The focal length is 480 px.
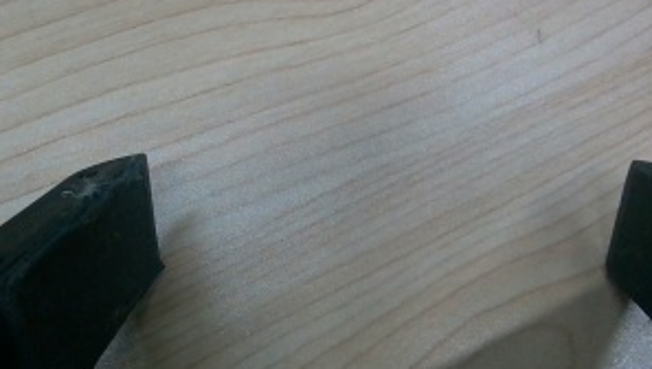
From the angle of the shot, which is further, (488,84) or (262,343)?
(488,84)

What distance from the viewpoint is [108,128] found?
111 millimetres

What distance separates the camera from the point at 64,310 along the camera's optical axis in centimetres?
6.5

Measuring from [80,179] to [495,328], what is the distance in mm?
79

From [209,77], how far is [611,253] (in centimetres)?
9.7

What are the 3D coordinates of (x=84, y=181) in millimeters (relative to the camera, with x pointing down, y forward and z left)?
(-1, 76, 38)

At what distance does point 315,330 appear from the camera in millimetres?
93

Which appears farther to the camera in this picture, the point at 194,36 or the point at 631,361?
the point at 194,36

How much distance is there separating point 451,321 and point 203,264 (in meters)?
0.05

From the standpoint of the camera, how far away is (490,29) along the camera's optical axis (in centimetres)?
11.9

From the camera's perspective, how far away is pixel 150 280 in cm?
9.2

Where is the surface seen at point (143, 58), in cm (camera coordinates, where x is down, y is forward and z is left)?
(-3.1, 11.8, 4.5)

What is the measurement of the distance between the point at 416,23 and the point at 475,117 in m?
0.03

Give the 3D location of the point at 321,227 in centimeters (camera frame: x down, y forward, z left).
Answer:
(0.9, 10.1, 0.1)

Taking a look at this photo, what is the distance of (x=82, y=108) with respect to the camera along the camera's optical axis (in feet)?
0.37

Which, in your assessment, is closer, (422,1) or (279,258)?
(279,258)

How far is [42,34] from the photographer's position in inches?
4.78

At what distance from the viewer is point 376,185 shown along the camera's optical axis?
0.10 meters

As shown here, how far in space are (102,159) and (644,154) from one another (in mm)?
122

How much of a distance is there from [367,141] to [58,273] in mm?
66

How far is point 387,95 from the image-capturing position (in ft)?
0.37
